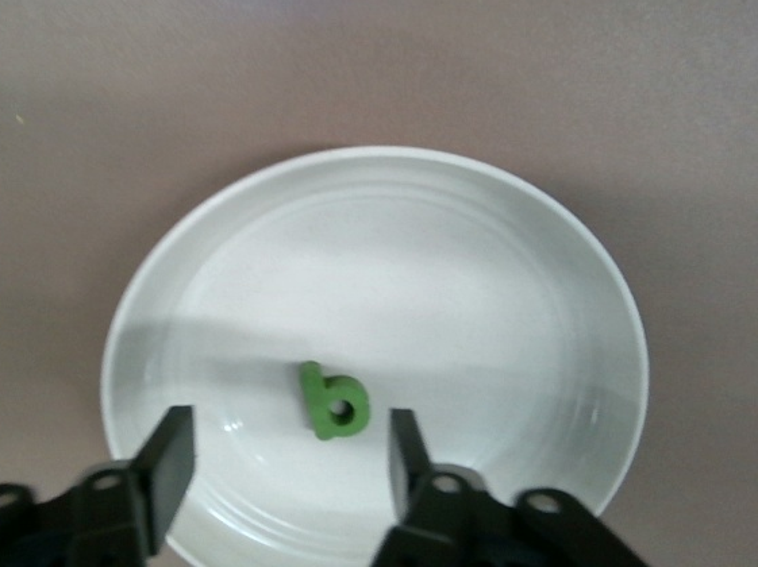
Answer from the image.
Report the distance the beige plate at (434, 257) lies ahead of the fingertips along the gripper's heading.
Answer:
It's 4 centimeters.
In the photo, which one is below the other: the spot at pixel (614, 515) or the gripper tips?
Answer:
The spot at pixel (614, 515) appears below the gripper tips in the photo.
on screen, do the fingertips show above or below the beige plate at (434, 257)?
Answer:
In the frame, the fingertips are below the beige plate at (434, 257).
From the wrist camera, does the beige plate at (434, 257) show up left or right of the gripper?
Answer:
I'd say right.
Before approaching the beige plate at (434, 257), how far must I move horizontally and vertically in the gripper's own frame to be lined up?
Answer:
It's 5 centimeters to the right and 5 centimeters up.
